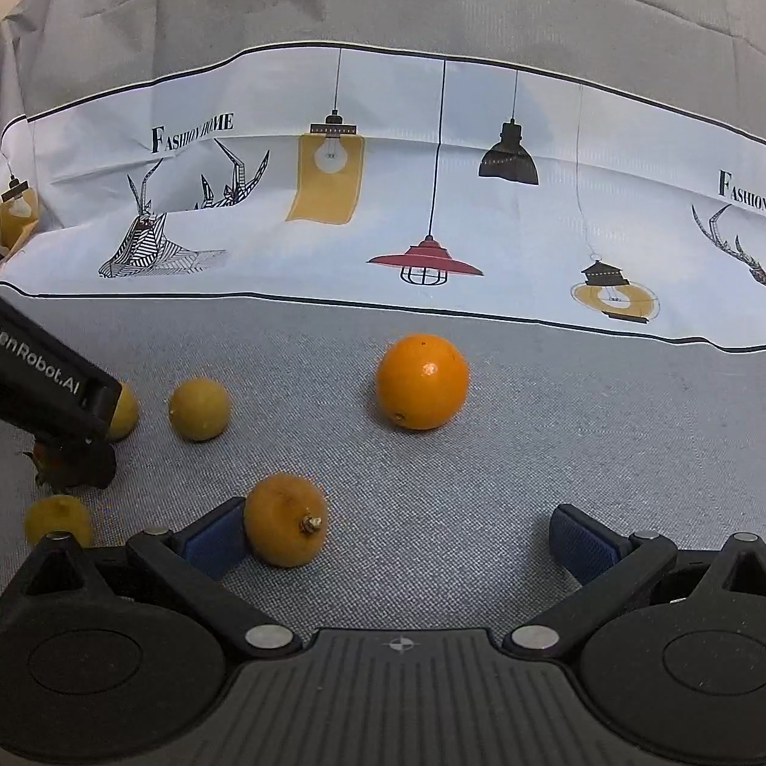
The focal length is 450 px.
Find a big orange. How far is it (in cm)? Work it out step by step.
Pixel: (421, 382)
Edge pixels: (416, 431), (427, 333)
Apparent size = sqrt((427 - 416)**2 + (431 - 333)**2) = 99 px
Actual size ~ 4.0 cm
Depth = focal length * actual size / apparent size = 450 * 4.0 / 99 = 18.2 cm
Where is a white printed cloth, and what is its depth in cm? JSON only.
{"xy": [438, 195], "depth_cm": 37.2}
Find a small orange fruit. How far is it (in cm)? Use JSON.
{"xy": [286, 528], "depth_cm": 12.9}
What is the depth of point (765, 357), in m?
0.242
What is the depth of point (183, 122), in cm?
34.6
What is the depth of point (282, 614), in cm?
12.1
